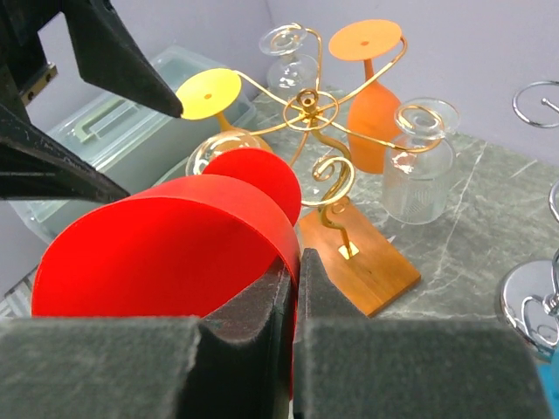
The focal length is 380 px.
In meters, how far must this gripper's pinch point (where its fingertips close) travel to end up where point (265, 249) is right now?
0.02

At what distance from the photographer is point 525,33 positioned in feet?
1.71

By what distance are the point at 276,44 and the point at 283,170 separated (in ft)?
0.73

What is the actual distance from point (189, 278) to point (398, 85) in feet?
2.37

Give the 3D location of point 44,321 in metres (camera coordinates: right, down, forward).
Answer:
(-0.021, 0.010, 0.036)

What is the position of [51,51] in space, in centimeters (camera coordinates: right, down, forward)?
(-37.2, -26.0, 65.1)

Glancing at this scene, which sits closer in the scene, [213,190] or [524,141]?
[213,190]

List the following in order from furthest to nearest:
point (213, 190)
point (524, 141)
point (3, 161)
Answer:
point (524, 141)
point (3, 161)
point (213, 190)

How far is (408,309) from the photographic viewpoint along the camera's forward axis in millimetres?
554

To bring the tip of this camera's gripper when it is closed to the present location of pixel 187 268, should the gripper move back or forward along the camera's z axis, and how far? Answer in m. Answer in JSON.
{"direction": "forward", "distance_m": 0.019}

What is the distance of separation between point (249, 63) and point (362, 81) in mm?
292

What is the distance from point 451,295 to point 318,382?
1.931 ft

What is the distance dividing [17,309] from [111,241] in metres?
0.76

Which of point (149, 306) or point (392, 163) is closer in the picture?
point (149, 306)

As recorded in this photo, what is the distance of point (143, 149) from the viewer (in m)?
0.63

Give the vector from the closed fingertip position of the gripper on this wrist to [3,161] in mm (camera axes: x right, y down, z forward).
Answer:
(-159, -45, 72)

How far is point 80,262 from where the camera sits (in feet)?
0.46

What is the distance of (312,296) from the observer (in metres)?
0.09

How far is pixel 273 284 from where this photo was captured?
0.338ft

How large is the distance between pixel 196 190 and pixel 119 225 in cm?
3.7

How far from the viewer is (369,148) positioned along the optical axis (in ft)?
1.50

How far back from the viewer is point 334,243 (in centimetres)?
63.1

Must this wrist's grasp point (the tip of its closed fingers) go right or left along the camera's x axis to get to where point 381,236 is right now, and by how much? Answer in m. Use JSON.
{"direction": "right", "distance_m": 0.161}

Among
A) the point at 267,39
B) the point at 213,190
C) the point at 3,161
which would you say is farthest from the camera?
the point at 267,39

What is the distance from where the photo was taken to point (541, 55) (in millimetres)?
524

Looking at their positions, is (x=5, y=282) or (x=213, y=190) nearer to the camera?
(x=213, y=190)

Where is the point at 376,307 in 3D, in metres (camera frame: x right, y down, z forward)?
(0.143, 0.145, 0.550)
